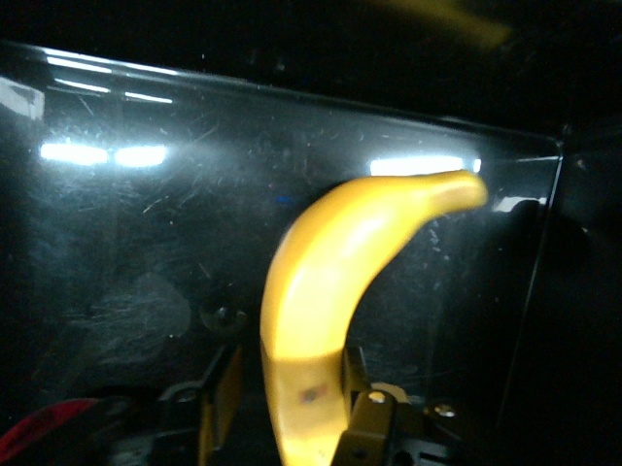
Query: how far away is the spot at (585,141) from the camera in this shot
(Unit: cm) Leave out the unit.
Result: 17
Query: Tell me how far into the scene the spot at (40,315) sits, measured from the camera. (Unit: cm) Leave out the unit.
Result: 18
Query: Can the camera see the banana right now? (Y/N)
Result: Y
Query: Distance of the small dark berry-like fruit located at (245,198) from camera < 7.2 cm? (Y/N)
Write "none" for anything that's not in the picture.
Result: none
